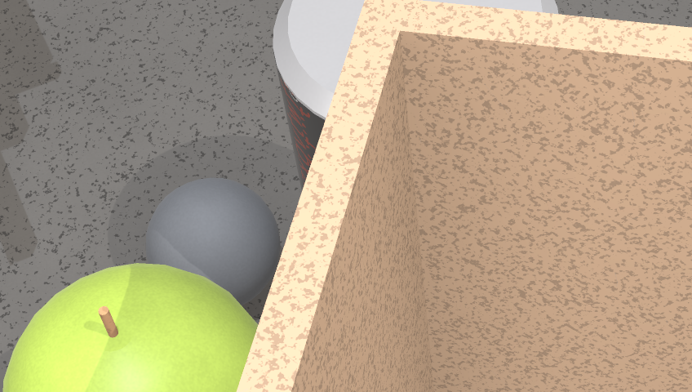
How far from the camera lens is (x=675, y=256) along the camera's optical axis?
0.884 feet

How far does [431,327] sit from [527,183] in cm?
6.3

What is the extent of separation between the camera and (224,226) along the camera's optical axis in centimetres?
38.1

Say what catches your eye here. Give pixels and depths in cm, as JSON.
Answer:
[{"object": "ball", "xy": [216, 235], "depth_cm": 38.0}]

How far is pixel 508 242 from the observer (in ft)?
0.916

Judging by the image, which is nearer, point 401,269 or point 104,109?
point 401,269

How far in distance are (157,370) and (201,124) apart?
0.487 feet

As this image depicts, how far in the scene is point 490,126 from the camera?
25.1 cm

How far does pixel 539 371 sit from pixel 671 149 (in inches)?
3.52

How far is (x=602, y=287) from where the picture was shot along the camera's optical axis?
284mm

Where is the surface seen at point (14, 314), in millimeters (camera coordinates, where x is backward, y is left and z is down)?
(-416, 103, 36)

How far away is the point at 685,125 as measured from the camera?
23.8cm

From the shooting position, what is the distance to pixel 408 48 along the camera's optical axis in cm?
24.0

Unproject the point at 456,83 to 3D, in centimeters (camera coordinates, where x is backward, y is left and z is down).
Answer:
(-24.4, -2.0, -2.0)

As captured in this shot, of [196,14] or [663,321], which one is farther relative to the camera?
[196,14]

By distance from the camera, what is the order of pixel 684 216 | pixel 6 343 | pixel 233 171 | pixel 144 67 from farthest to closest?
pixel 144 67
pixel 233 171
pixel 6 343
pixel 684 216

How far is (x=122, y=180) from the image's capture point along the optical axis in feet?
1.458
